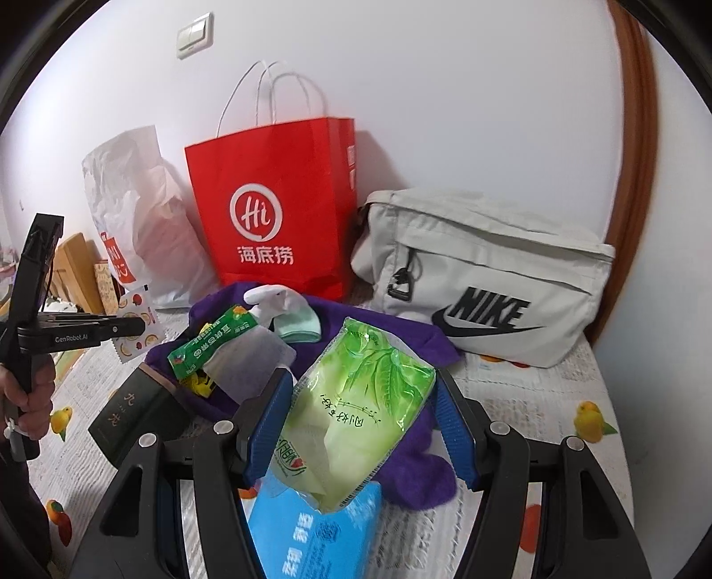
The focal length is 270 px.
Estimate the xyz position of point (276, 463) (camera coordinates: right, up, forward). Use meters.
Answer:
(-0.035, -0.067, 0.096)

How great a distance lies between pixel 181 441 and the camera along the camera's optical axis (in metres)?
0.065

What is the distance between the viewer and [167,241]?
1.157 ft

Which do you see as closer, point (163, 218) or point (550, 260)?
point (550, 260)

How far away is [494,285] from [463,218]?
81 millimetres

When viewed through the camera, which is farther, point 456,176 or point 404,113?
point 456,176

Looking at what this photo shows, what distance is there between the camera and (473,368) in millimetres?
319

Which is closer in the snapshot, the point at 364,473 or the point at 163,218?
the point at 364,473

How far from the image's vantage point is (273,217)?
1.110 ft

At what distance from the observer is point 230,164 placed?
11.81 inches

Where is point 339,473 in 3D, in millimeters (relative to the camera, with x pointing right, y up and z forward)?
(-8, -64, 89)

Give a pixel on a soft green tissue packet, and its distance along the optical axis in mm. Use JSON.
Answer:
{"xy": [356, 401], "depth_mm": 101}

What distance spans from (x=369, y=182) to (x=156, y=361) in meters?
0.408

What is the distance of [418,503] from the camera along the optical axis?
18.4cm

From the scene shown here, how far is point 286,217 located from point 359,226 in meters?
0.120

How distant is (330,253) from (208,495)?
0.337 meters

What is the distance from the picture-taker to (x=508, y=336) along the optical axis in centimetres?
29.6

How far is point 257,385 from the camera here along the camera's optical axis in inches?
10.81
